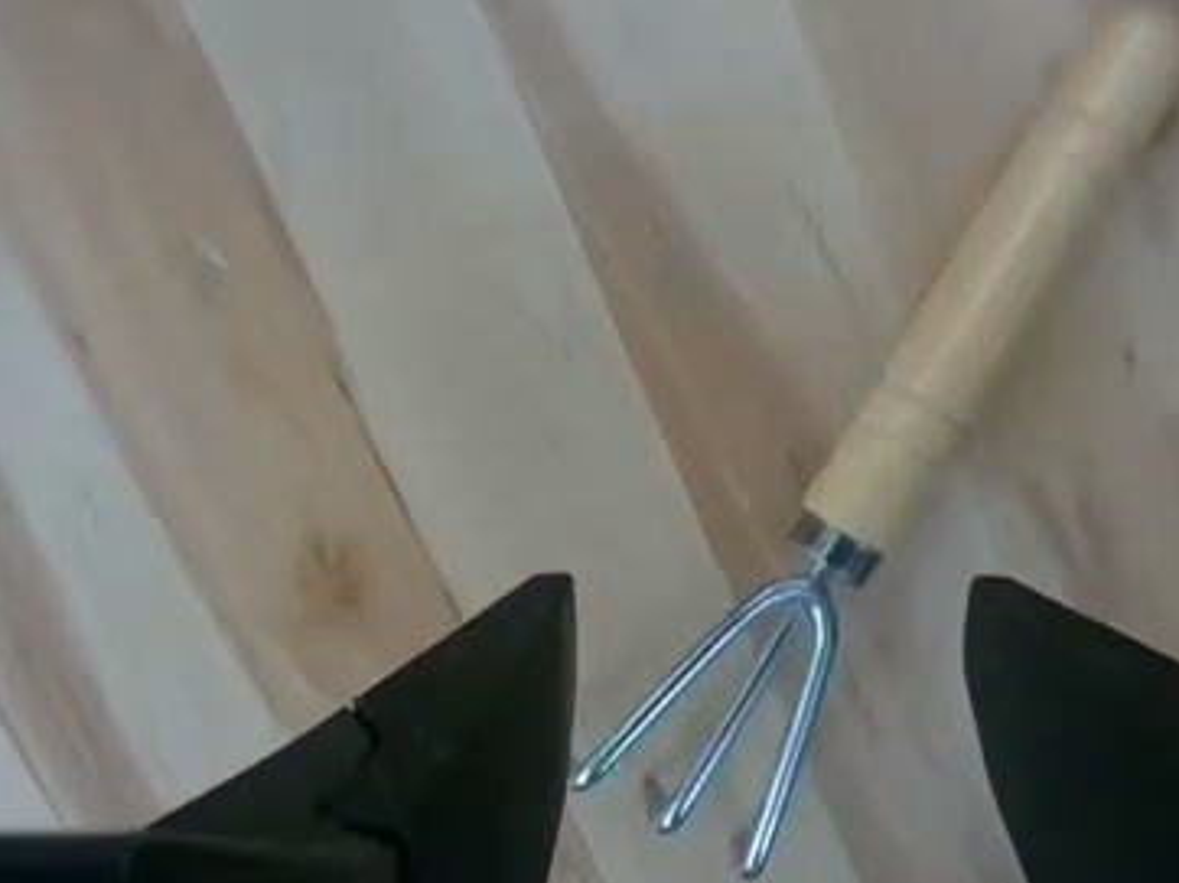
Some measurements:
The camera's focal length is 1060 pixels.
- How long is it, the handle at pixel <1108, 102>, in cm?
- Around 10.2 cm long.
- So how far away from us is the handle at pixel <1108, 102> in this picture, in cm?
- 17.6 cm.
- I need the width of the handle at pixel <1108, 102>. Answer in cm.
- It measures about 1.6 cm.
